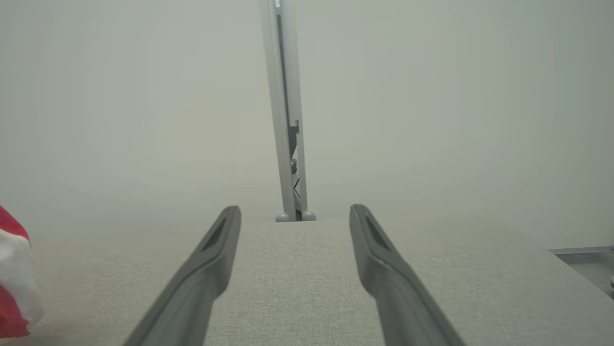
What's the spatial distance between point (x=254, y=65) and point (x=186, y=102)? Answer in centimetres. 19.8 cm
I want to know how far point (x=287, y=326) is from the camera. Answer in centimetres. 25.7 cm
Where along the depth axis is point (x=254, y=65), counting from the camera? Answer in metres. 0.655 m
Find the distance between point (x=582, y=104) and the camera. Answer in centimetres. 67.0 cm
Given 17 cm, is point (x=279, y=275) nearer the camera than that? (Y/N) N
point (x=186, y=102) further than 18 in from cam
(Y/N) Y
